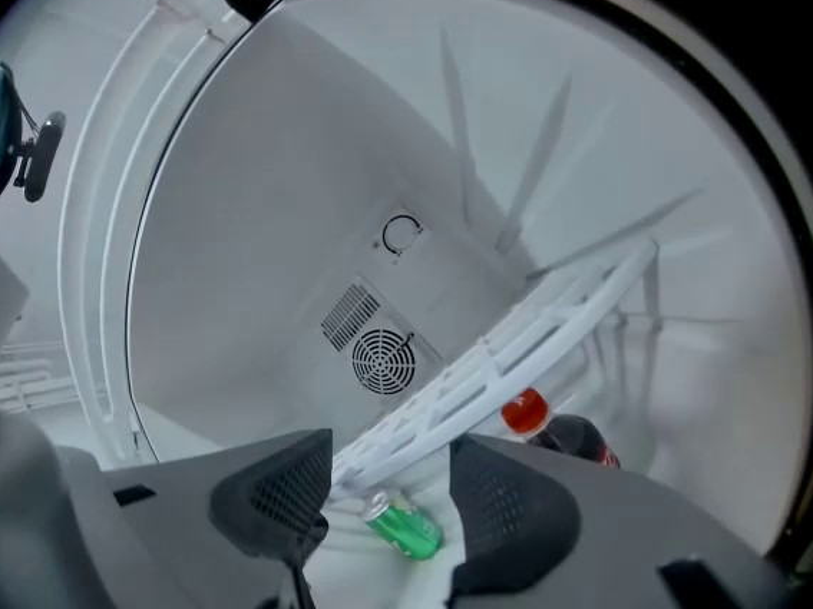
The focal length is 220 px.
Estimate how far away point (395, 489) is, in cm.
24.6
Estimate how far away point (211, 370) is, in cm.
22.1
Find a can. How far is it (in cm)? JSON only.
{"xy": [393, 518], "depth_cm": 21.4}
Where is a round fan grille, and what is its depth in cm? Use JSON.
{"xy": [383, 356], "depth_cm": 24.6}
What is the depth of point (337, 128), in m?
0.118
